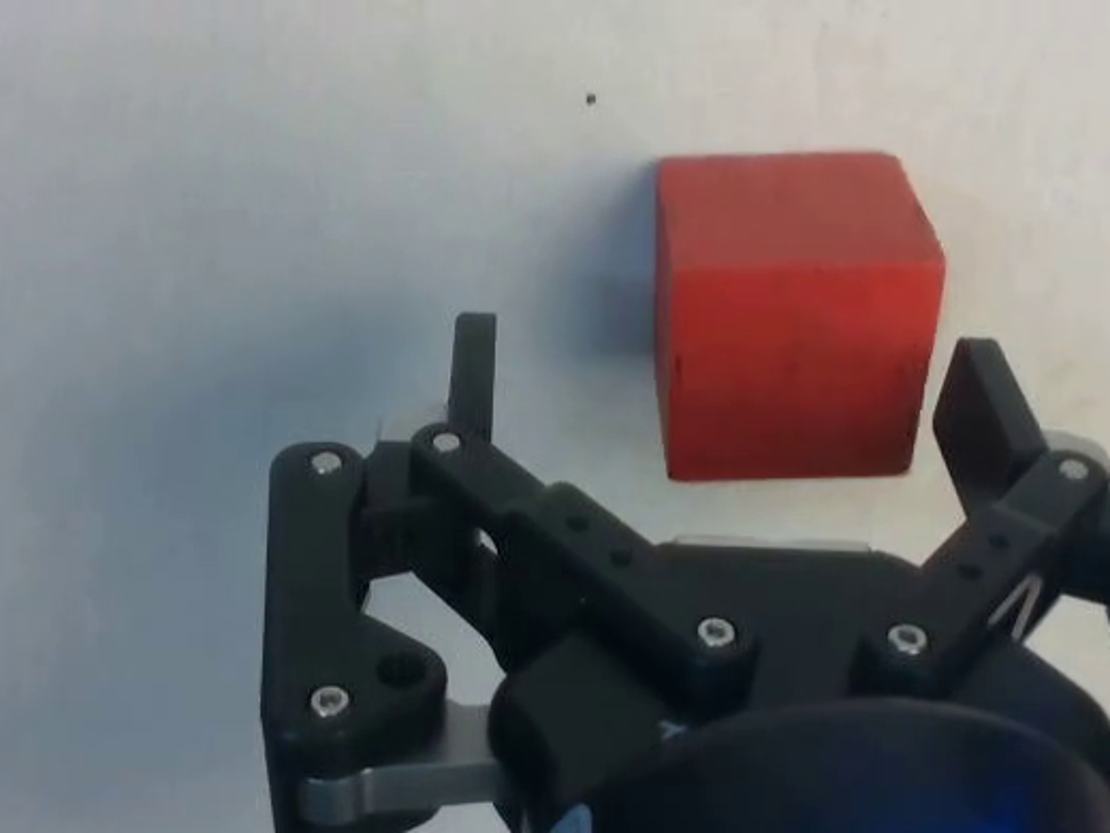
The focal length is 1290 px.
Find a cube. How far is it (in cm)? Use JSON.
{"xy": [790, 312], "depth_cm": 23.6}
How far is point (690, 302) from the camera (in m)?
0.234
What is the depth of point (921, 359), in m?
0.241
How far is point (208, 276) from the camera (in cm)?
28.9
